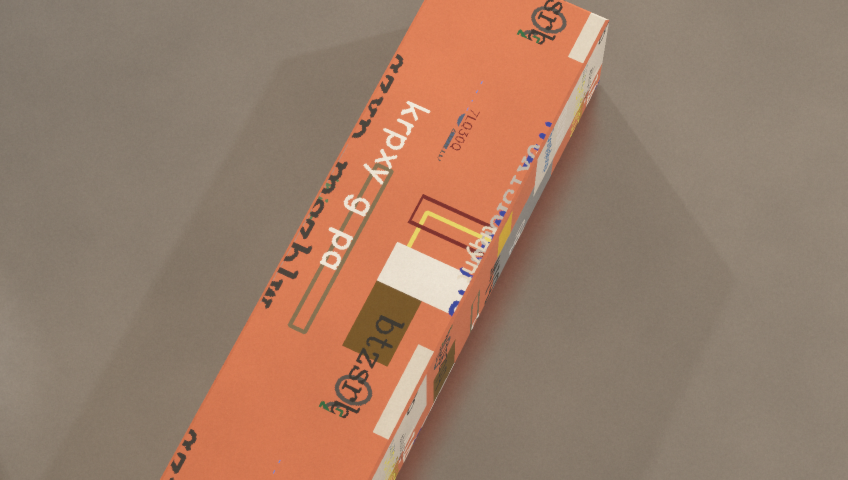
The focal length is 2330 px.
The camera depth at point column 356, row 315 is 588 mm.
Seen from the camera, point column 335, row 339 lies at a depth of 585 mm.
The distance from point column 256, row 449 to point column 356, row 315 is 43 mm.
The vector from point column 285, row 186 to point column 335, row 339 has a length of 72 mm.
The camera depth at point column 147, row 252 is 636 mm.
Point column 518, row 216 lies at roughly 618 mm from the camera.
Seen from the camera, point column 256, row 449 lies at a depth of 575 mm.
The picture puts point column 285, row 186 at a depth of 643 mm.
